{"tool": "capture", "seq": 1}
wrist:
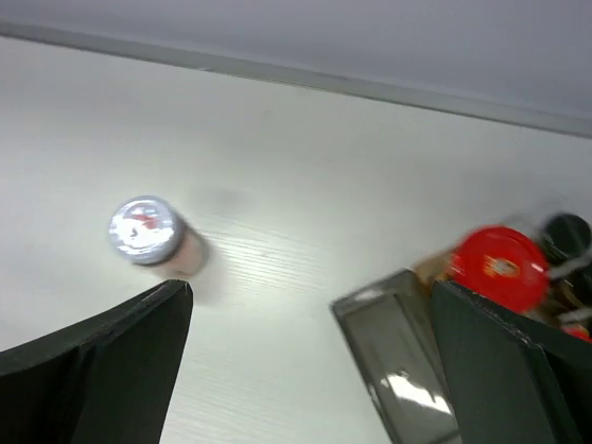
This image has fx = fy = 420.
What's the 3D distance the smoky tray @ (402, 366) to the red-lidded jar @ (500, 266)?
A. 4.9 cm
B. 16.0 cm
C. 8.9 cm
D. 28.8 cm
B.
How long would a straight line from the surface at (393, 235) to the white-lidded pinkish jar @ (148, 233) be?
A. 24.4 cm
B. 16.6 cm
A.
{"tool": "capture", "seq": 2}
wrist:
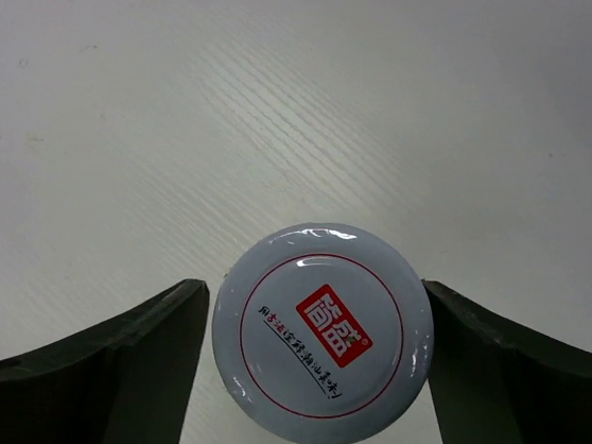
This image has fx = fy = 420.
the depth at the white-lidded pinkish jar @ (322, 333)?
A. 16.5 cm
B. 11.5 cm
B.
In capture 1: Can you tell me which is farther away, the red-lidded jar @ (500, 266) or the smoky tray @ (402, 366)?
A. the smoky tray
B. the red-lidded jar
A.
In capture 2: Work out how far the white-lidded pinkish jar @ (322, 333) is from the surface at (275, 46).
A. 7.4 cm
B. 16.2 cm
B.
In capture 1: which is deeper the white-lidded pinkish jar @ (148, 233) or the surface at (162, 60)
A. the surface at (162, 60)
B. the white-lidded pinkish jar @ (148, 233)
A.
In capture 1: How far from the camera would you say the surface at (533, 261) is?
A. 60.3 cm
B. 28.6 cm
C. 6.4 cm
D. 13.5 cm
B.
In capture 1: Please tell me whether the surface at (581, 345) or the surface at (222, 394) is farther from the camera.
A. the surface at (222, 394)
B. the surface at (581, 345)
A.
